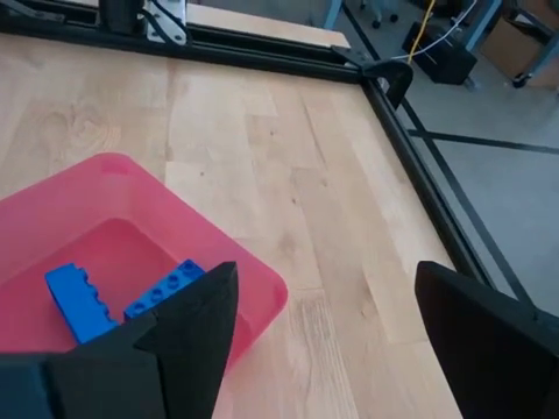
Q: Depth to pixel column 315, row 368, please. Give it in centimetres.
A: About 29.2 cm
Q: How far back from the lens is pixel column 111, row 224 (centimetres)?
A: About 32.9 cm
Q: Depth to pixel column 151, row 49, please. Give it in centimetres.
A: About 51.1 cm
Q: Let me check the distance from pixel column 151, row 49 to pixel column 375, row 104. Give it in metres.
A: About 0.327 m
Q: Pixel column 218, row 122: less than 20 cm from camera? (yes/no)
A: No
